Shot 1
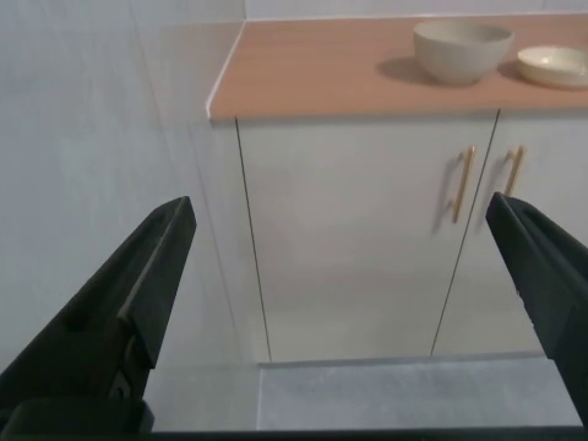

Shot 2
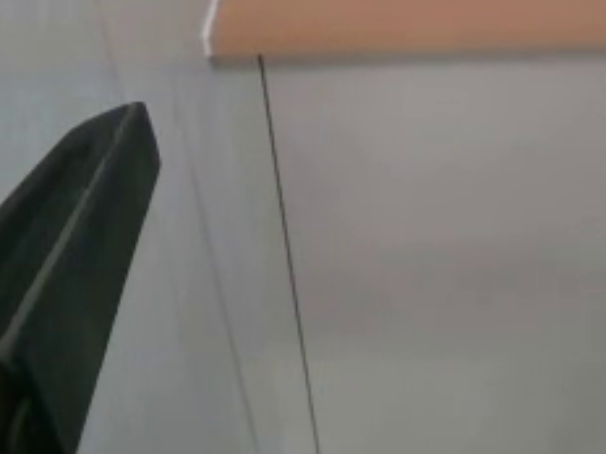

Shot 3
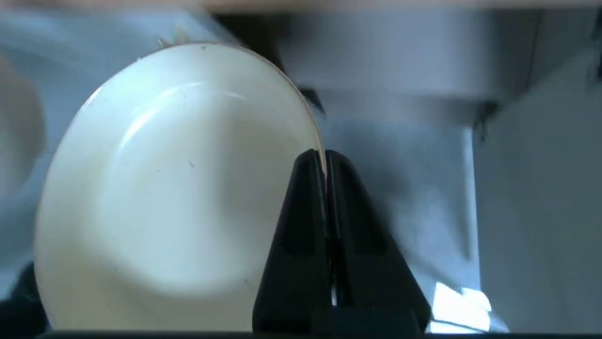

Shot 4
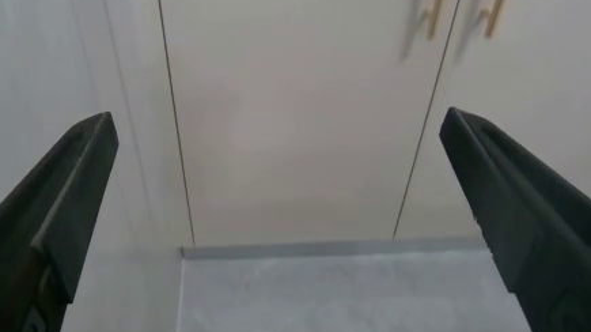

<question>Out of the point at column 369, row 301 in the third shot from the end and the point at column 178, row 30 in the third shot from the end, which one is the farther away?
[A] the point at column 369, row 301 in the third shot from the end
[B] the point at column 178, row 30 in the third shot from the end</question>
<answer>A</answer>
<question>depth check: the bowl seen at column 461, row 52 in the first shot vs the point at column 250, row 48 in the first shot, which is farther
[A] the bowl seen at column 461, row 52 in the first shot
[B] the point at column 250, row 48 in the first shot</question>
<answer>B</answer>
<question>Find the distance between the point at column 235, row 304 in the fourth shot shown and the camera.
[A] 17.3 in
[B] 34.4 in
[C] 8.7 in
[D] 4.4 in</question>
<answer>B</answer>
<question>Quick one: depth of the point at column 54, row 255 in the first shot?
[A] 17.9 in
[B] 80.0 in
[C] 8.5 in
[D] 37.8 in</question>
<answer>C</answer>
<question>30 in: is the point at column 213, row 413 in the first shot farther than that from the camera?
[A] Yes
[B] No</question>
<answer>B</answer>
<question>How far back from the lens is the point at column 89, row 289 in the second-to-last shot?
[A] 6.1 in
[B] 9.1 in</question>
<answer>A</answer>
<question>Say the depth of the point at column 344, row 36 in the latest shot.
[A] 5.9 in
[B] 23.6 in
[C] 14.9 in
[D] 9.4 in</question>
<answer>B</answer>
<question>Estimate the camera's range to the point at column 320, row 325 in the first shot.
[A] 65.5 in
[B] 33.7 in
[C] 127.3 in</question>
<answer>B</answer>
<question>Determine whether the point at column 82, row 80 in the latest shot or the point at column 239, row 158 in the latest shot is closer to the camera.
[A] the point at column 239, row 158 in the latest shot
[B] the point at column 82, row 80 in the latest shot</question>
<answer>B</answer>
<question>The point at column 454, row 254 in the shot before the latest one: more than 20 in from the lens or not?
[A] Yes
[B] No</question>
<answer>A</answer>
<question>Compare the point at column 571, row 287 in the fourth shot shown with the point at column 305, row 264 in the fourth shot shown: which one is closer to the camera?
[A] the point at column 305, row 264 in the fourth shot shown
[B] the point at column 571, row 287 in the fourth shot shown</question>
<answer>B</answer>
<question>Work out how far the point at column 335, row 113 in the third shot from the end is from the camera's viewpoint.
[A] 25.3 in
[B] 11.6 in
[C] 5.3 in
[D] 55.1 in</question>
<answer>A</answer>
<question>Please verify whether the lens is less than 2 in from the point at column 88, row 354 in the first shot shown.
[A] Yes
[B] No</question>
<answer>B</answer>
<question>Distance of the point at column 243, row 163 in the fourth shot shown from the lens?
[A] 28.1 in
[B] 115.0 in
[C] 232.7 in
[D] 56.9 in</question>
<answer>A</answer>
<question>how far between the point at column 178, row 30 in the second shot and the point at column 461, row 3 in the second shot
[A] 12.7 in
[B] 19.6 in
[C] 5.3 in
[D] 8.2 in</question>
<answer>D</answer>
